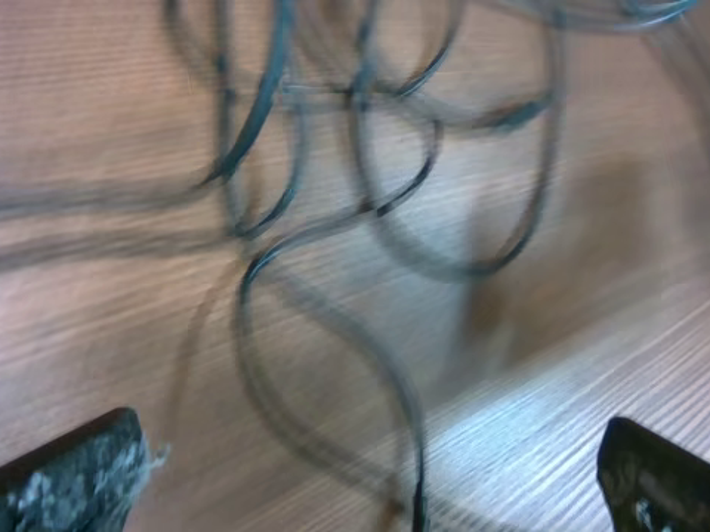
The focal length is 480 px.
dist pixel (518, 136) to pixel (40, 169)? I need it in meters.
roughly 0.213 m

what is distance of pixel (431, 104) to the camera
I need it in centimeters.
That's 22.3 cm.

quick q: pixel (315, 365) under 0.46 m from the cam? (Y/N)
Y

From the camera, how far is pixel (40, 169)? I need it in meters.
About 0.149 m from the camera.

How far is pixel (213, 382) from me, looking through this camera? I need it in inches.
6.7 in, roughly.

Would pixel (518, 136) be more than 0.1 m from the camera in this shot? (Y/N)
Y

